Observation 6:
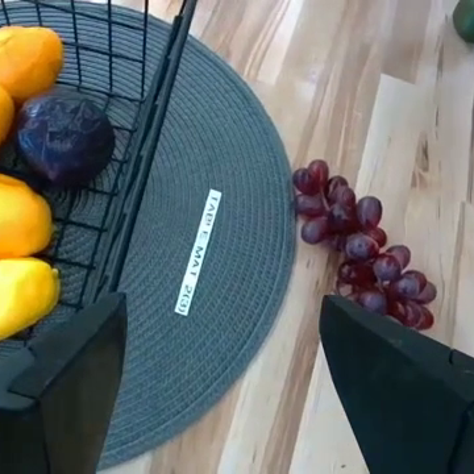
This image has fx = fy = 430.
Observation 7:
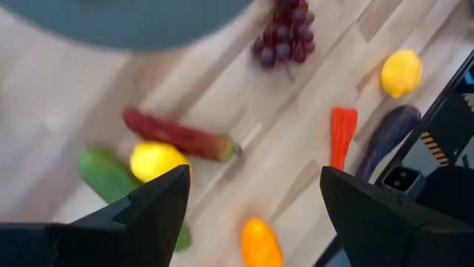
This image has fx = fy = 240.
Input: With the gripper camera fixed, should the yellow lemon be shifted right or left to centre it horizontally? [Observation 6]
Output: right
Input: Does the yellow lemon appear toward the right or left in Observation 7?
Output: right
